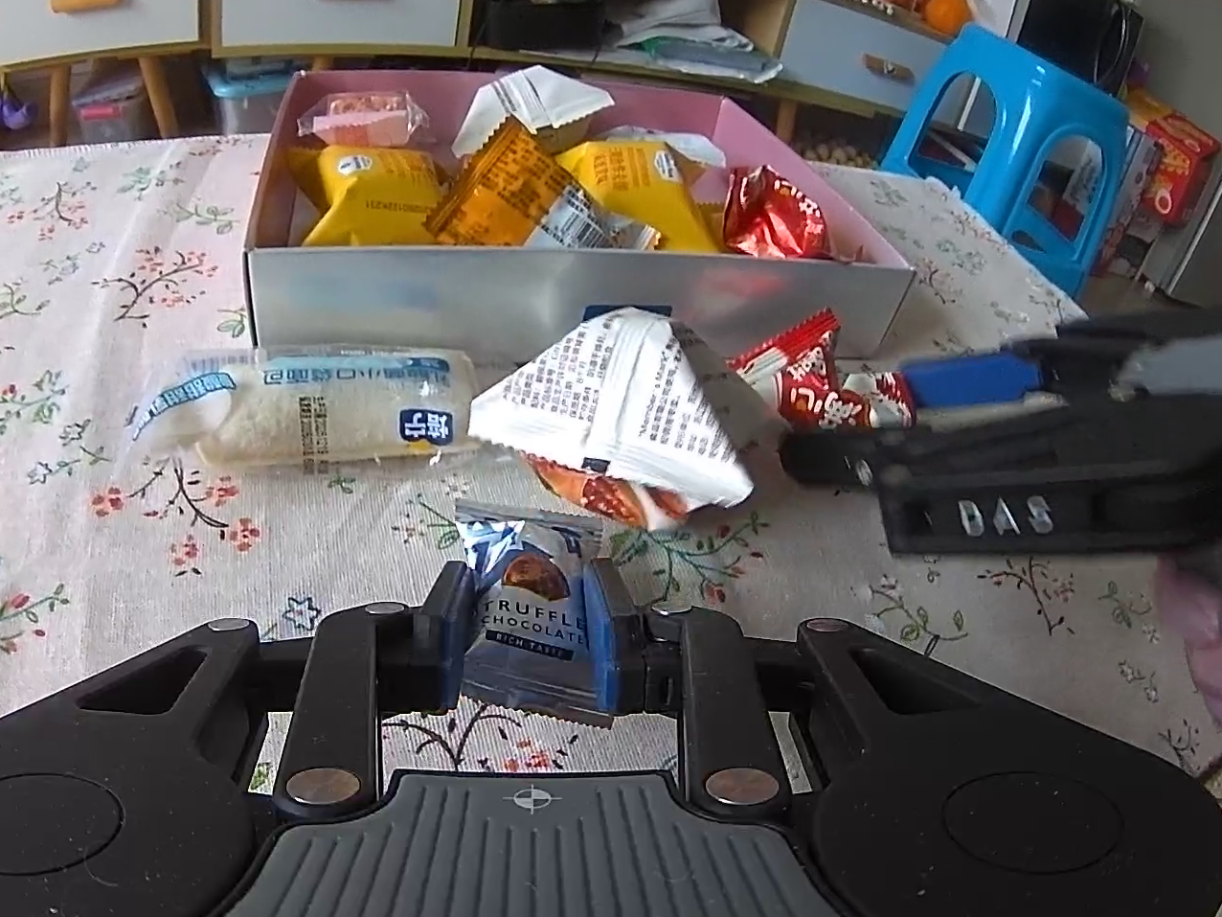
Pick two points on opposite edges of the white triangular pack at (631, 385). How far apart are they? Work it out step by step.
Physical size ≈ 4.2 cm
Endpoints: (603, 473), (654, 315)
Size in pixels = √((654 − 603)² + (473 − 315)²) = 166 px
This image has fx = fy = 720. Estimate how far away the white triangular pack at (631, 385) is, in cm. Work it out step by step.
Depth = focal length × physical size / size in pixels = 720 × 4.2 / 166 = 18.2 cm
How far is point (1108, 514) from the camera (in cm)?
10.3
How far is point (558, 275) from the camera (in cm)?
22.6
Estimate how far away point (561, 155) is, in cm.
32.3
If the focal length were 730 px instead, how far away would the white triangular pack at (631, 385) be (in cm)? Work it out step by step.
Depth = focal length × physical size / size in pixels = 730 × 4.2 / 166 = 18.5 cm
